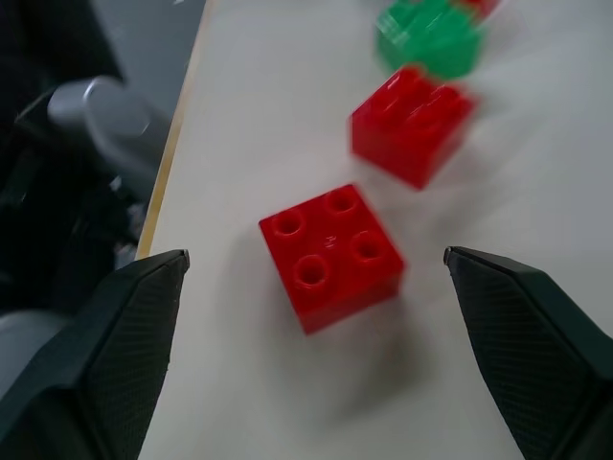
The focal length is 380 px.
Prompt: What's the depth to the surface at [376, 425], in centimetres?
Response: I'd estimate 9.5cm.

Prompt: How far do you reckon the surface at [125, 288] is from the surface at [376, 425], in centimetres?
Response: 6.9cm or so.

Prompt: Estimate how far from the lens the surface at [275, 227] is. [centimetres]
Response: Maybe 10.7cm.

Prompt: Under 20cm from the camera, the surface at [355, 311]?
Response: yes

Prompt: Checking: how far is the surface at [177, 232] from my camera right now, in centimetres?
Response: Looks like 14.0cm.

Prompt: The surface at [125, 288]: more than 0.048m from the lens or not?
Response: yes

